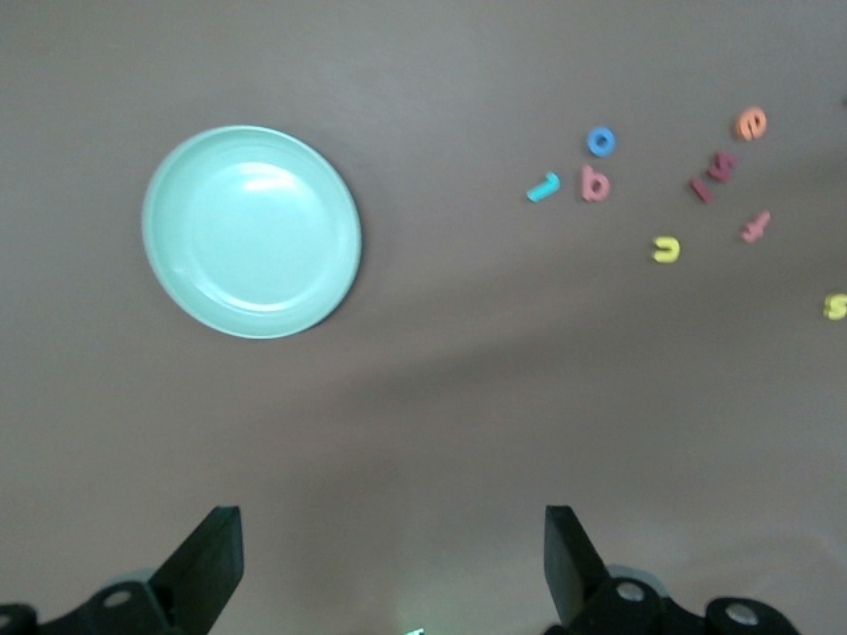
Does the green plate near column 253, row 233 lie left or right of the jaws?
The green plate near column 253, row 233? left.
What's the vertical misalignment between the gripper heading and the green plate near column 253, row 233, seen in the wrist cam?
A correction of 12.0 cm up.
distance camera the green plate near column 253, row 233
Somewhere near 49.7 cm.
